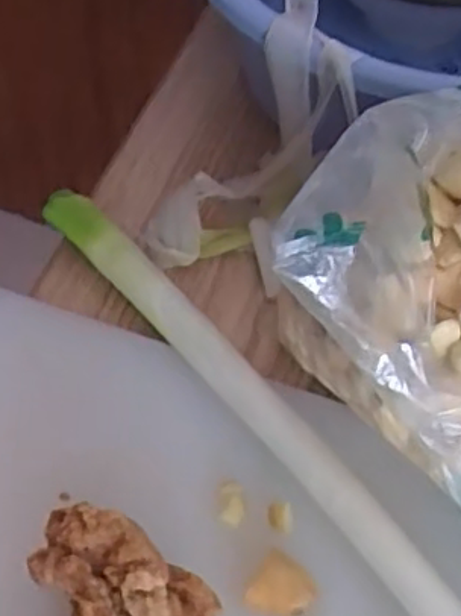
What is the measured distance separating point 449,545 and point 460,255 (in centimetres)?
13.9

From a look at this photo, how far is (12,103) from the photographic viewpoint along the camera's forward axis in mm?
1436

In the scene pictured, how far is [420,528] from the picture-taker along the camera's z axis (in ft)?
1.379

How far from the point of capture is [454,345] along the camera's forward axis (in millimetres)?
381

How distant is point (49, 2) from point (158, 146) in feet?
2.507

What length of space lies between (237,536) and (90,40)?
106.8 centimetres

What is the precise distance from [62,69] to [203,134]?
843 millimetres

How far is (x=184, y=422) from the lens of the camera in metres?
0.448

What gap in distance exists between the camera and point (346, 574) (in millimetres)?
404

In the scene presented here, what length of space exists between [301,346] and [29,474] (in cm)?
15.5

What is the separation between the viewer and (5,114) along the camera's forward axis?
1.453 m

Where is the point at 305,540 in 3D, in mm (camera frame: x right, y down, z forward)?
(35, 111, 413)

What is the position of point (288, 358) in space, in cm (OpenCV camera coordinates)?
(3.3, 2.9, 49.1)

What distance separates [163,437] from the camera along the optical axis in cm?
44.5

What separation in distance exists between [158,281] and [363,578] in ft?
0.630

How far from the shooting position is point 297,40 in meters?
0.464

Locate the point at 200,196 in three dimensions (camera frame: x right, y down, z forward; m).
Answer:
(-0.020, -0.073, 0.563)

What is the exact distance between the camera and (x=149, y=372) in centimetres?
46.4
